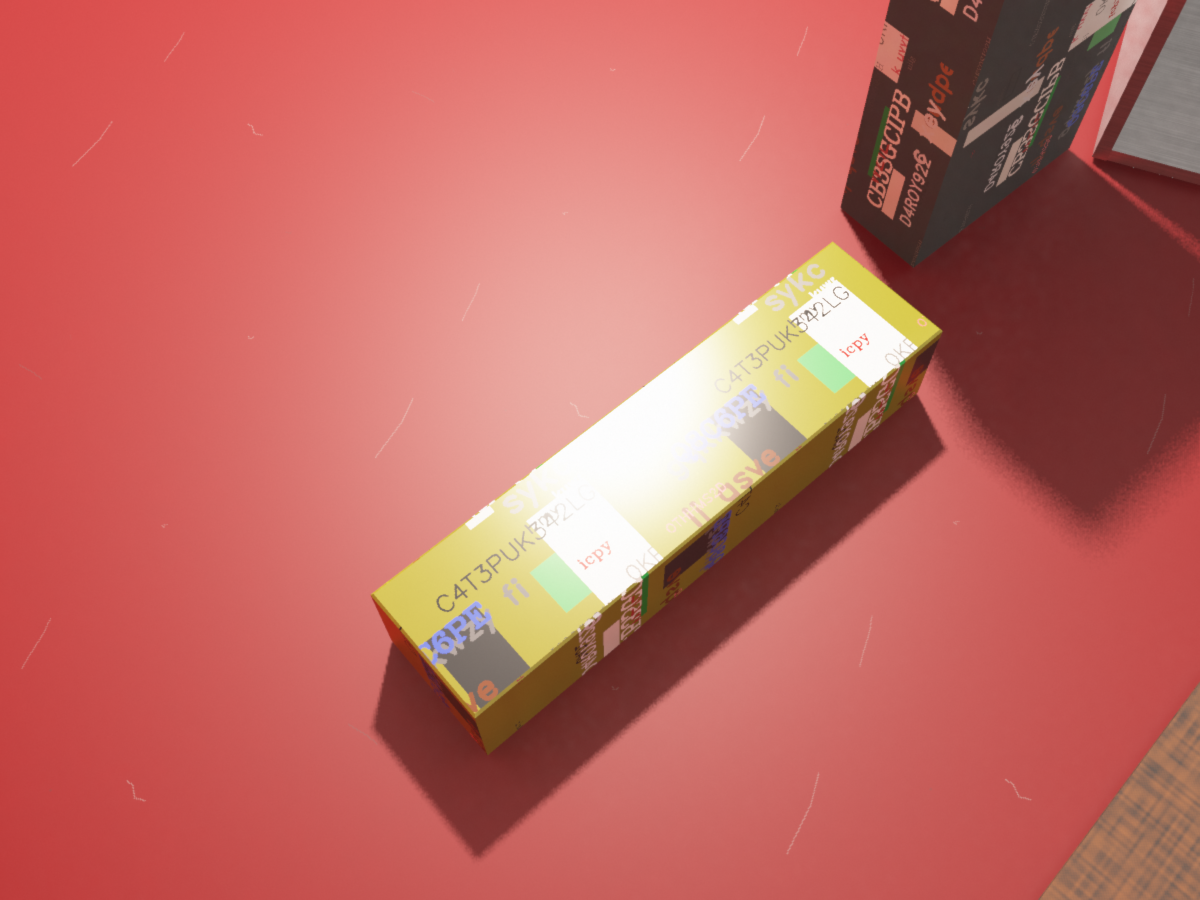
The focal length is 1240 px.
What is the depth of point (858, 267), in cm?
40.5
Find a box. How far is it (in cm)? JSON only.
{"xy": [654, 494], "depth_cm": 36.6}
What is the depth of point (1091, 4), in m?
0.39
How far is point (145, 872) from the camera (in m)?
0.35
